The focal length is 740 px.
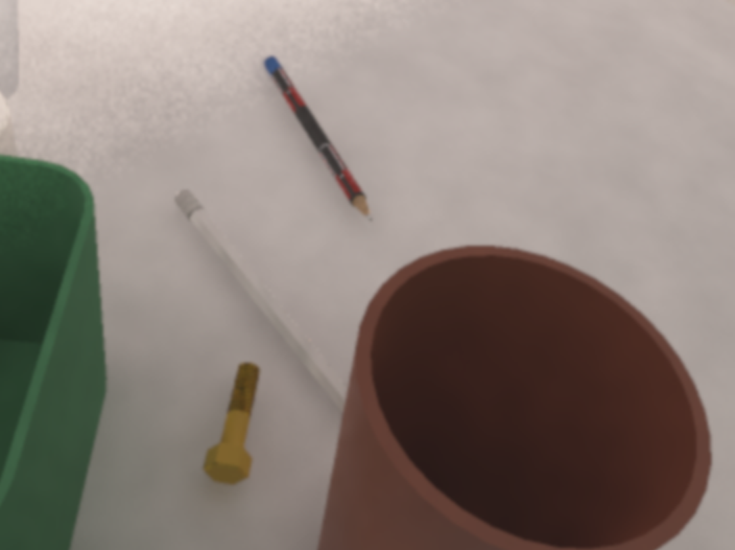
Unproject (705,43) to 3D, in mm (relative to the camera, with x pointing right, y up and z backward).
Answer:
(226, 155, -506)

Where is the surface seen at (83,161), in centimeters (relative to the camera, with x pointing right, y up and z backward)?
(-11.8, 4.7, -30.5)

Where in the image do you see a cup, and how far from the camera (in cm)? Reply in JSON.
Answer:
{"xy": [505, 439], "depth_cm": 20.4}

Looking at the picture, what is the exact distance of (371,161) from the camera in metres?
0.346

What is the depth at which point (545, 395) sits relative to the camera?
0.619 ft

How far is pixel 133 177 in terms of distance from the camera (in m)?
0.305

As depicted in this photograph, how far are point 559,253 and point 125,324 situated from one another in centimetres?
18.9

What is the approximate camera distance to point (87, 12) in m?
0.374

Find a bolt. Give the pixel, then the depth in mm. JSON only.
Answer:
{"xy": [235, 430], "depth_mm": 230}

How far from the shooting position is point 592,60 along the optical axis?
0.456 metres

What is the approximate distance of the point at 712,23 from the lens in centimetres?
52.8

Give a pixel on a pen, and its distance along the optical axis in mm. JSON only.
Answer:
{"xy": [317, 137], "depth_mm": 339}

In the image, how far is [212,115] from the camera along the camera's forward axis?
0.342 metres

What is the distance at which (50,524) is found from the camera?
173 millimetres

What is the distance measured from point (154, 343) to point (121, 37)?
18.7 cm
